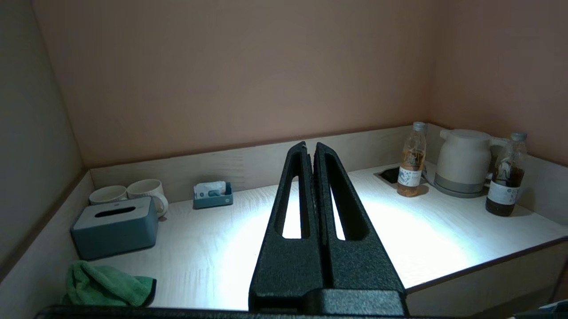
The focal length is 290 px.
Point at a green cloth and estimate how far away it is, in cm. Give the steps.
Location: (99, 285)
Edges: (66, 280), (147, 297)
Size in the image = √((147 - 66)² + (297 - 280)²) = 83 px
True size ≈ 14.3 cm
Distance from the camera = focal length · true size / size in the image = 290 · 14.3 / 83 = 50.0 cm
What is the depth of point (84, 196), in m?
0.729
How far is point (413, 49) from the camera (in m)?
1.010
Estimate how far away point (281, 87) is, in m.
0.898
